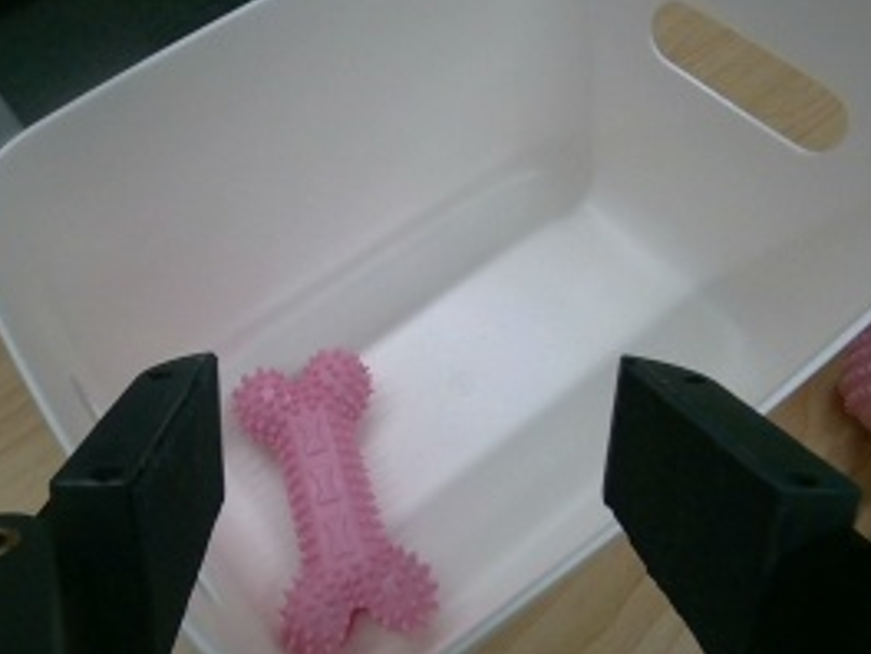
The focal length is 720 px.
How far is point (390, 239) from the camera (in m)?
0.341
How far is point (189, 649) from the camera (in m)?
0.274
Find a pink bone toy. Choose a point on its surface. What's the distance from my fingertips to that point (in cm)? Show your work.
Where the fingertips would meet: pixel (407, 414), depth ≈ 11.4 cm
Pink bone toy: pixel (334, 500), depth ≈ 26.6 cm
Ahead = object depth − fingertip depth = 26.6 − 11.4 = 15.2 cm
Right of the fingertips ≈ -1.4 cm
Down from the fingertips ≈ 4.2 cm
Distance = √(ahead² + right² + down²) = √(15.2² + (-1.4)² + 4.2²) = 15.8 cm
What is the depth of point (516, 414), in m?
0.305
